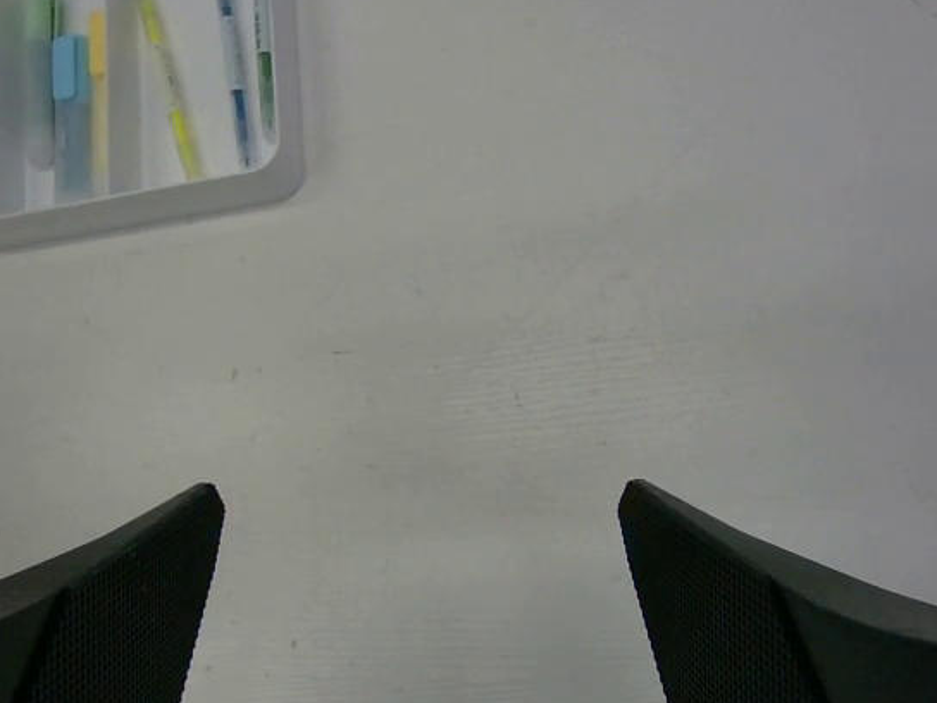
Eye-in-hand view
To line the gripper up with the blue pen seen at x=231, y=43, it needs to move 11.5 centimetres left.
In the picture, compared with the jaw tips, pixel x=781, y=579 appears lower.
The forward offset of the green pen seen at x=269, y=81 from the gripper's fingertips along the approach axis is 31.0 centimetres.
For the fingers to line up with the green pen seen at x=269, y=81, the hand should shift 9.0 centimetres left.
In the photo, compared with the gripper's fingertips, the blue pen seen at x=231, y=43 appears higher.
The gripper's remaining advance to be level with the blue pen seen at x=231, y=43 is 33.6 centimetres.
